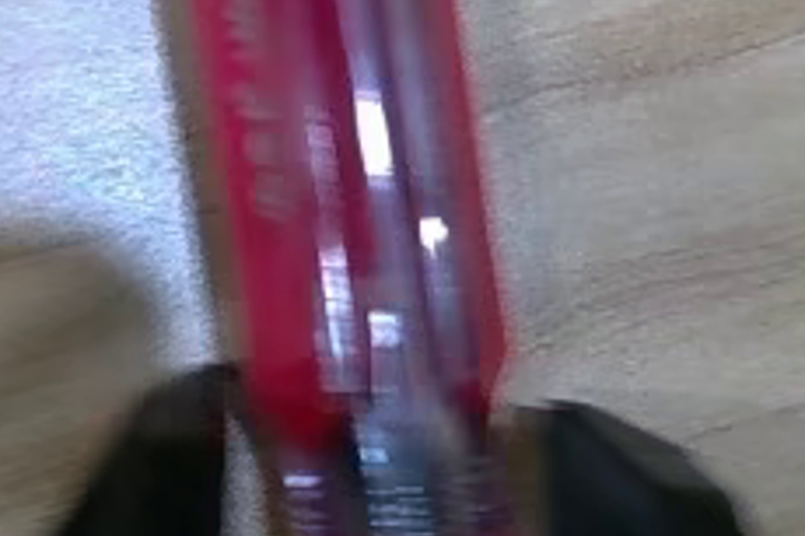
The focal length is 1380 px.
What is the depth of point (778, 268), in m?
0.129
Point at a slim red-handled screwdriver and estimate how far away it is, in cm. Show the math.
Position in the image: (334, 145)
Edges: (244, 295), (493, 258)
Size in pixels = sqrt((493 - 244)^2 + (295 - 258)^2) = 252 px
True size: about 2.0 cm
Depth = focal length * true size / size in pixels = 1380 * 2.0 / 252 = 11.0 cm
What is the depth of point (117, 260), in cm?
12.0
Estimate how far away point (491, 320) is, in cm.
10.8
